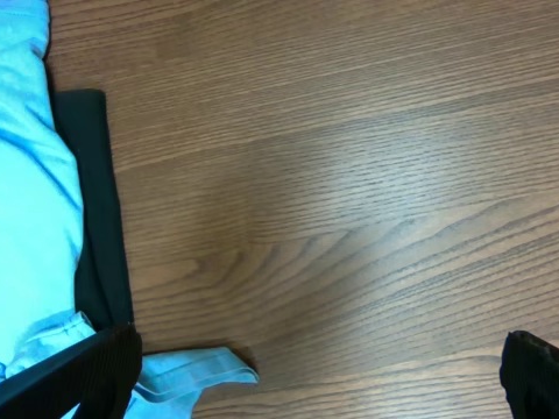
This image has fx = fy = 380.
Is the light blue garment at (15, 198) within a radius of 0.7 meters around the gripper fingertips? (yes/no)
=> yes
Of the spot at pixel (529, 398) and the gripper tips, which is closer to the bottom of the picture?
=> the spot at pixel (529, 398)
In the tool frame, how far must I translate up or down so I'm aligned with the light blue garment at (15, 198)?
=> down 0.052 meters
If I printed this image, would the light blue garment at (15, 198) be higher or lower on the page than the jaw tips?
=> higher
